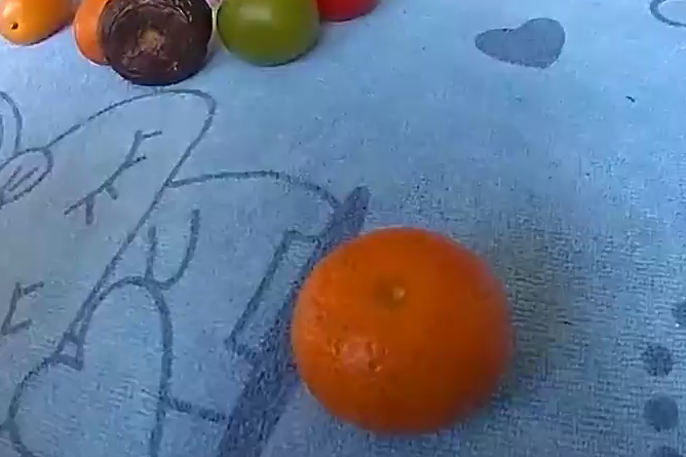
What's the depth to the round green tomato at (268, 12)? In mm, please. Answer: approximately 188 mm
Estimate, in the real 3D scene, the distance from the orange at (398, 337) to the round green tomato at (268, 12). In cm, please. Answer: approximately 14.2 cm
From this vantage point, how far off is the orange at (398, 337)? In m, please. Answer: approximately 0.102 m
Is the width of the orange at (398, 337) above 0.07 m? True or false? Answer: false
